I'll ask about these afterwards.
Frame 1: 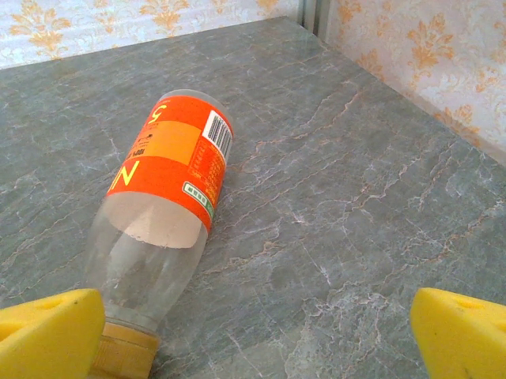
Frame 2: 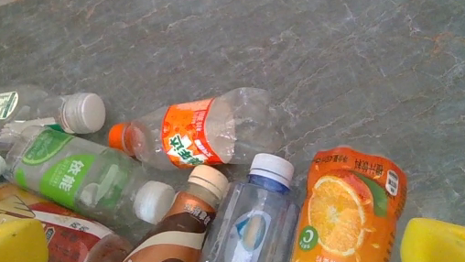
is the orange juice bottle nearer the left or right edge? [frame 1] left
